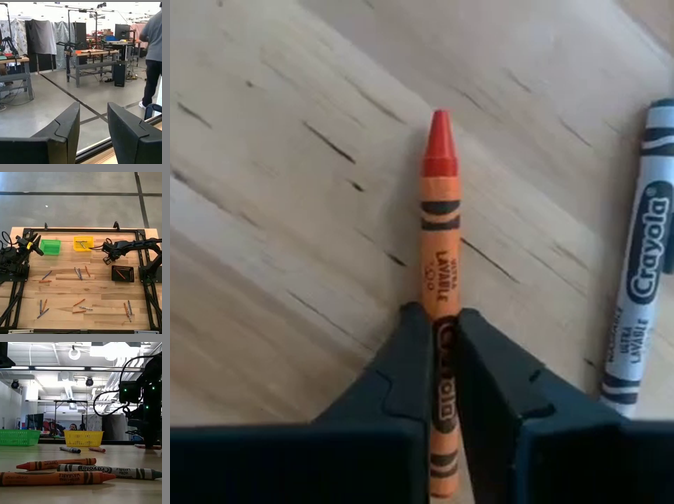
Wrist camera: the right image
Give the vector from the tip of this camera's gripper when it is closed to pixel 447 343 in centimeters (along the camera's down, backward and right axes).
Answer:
(0.0, 1.5, -0.1)

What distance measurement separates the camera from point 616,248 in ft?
0.381

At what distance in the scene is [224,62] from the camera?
0.095 m

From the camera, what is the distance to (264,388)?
11.0 centimetres

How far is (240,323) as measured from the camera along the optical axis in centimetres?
10.6

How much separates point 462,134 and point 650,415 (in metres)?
0.092

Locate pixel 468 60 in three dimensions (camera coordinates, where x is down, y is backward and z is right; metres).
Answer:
(-0.043, -0.102, 0.010)

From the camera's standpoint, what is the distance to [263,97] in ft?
0.319

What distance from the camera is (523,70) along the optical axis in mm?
104

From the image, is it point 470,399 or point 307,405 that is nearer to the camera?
point 470,399

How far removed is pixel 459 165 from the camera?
106 millimetres

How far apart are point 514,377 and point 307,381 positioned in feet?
0.194

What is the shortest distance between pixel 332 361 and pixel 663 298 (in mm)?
87

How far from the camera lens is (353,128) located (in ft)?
0.333

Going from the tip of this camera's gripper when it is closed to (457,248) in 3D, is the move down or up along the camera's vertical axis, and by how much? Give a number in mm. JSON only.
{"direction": "up", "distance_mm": 19}

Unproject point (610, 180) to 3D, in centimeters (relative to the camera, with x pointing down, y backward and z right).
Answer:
(-1.7, -11.2, 4.6)

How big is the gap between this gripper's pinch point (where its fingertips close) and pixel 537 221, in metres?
0.034

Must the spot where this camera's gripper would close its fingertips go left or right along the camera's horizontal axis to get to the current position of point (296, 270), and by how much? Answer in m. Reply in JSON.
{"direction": "left", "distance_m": 0.036}

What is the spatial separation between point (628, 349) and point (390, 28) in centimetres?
9.5

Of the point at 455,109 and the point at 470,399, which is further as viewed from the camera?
the point at 455,109

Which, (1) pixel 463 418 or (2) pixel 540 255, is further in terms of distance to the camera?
(2) pixel 540 255

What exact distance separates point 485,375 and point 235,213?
0.066 metres

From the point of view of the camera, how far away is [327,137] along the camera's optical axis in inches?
3.97

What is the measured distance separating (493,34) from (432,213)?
0.043 metres

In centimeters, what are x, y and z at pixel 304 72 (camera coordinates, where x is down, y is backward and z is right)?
(-3.9, -9.8, -2.5)
